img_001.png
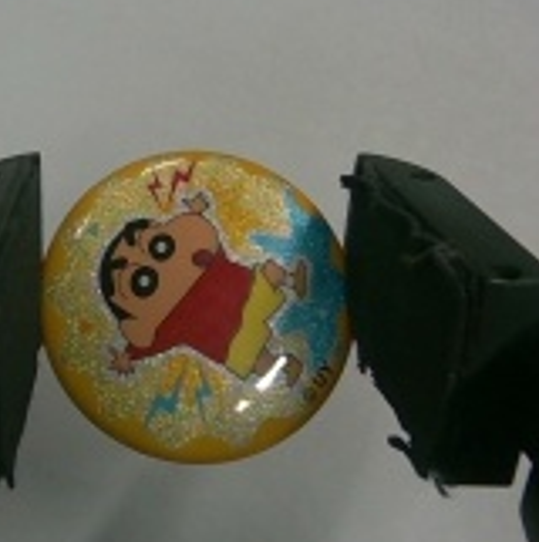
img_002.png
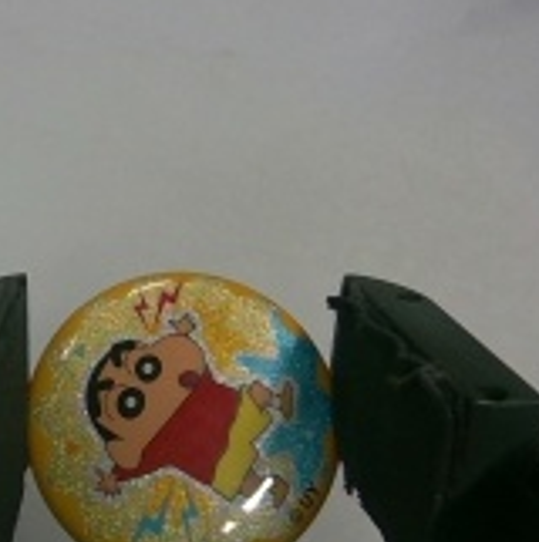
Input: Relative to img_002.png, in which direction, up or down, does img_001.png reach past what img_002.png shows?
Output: down
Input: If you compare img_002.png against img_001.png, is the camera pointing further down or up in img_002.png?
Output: up
